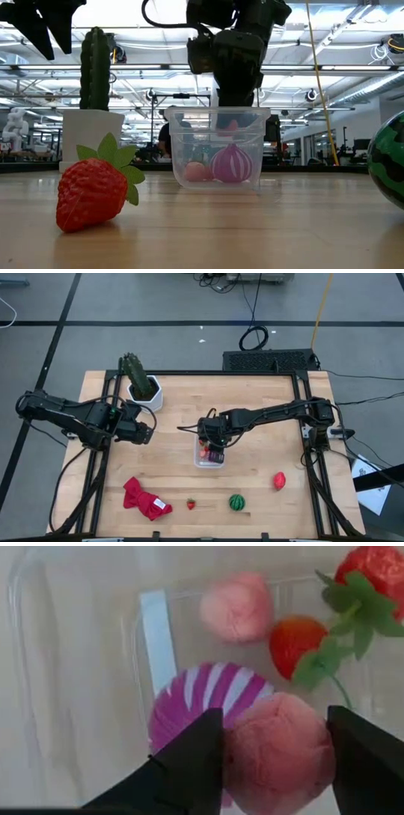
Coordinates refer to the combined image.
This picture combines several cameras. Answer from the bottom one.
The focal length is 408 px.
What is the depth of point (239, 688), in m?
0.143
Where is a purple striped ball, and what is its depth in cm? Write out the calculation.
Location: (196, 699)
Endpoints: (150, 718), (263, 679)
Size in the image = √((263 − 150)² + (718 − 679)²) = 120 px
Real size ≈ 4.4 cm
Distance = focal length × real size / size in the image = 408 × 4.4 / 120 = 15.0 cm
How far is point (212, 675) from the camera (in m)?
0.147
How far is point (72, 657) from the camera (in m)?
0.193
